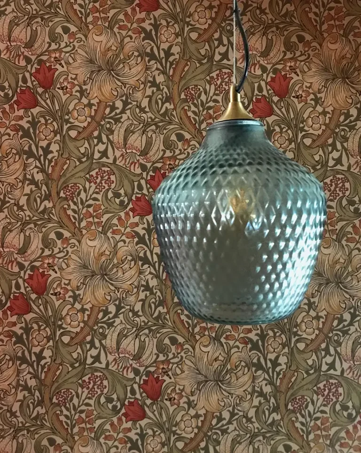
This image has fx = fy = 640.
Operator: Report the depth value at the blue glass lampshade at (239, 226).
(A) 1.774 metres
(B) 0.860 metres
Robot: (B)
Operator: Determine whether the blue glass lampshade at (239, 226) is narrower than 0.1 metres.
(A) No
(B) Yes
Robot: (A)
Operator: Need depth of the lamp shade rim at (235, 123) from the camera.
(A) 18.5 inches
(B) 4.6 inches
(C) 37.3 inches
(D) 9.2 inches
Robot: (C)
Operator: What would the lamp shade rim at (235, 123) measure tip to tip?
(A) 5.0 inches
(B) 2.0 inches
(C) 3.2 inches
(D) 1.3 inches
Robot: (C)
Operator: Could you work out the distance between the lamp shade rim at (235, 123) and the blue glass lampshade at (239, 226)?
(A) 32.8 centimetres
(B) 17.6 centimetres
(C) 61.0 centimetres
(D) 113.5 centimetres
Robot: (B)
